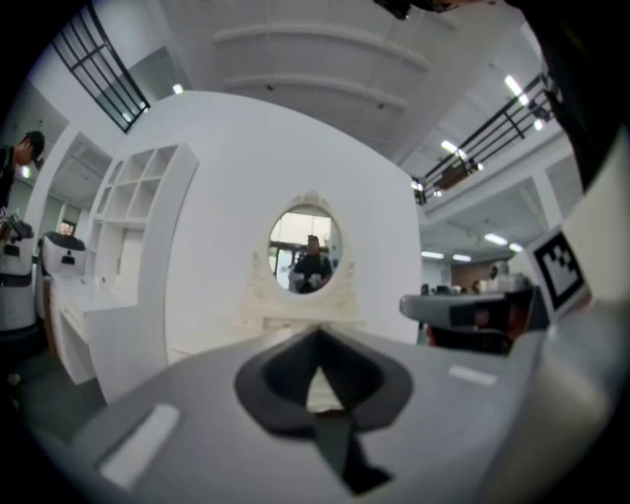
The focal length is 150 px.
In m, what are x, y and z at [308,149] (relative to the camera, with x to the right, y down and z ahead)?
(-0.055, -0.816, 1.036)

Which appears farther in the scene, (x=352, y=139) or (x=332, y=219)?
(x=352, y=139)

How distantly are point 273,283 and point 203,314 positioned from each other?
0.500m

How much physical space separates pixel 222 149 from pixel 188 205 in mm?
546

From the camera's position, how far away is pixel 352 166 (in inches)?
41.58

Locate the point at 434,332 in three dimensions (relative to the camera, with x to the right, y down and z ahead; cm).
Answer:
(13.3, 9.0, 12.8)

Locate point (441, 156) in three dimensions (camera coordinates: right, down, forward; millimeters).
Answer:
(3823, -2931, 3232)

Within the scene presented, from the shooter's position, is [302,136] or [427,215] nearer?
[302,136]

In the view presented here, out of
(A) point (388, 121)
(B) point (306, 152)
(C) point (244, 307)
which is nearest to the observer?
(C) point (244, 307)

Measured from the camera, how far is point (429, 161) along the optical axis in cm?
340.6

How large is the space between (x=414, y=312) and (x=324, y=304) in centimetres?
74.6

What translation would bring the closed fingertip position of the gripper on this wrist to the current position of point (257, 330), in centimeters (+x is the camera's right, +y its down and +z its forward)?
(-29.7, 33.5, 55.3)

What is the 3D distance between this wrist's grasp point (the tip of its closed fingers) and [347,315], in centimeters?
81.9

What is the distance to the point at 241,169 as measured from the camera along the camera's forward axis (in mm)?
943

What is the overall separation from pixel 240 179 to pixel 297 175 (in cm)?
40.8

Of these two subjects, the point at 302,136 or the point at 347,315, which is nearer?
the point at 347,315

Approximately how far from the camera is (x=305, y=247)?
2.987 ft

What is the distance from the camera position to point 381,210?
102.0 cm

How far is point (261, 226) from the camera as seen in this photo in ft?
2.880

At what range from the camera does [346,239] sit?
2.993ft

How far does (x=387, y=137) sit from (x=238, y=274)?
4726mm

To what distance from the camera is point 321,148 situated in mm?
1055

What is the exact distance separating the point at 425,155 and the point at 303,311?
5.332 m

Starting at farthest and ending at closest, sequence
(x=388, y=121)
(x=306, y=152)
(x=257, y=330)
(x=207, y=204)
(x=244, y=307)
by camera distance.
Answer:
(x=388, y=121) → (x=306, y=152) → (x=207, y=204) → (x=244, y=307) → (x=257, y=330)

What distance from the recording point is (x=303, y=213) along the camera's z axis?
0.944 metres

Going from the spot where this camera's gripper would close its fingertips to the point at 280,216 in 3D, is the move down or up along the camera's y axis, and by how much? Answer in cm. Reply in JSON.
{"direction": "up", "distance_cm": 27.8}

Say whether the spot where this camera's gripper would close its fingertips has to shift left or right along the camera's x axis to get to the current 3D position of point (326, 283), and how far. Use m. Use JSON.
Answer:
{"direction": "right", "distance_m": 0.057}
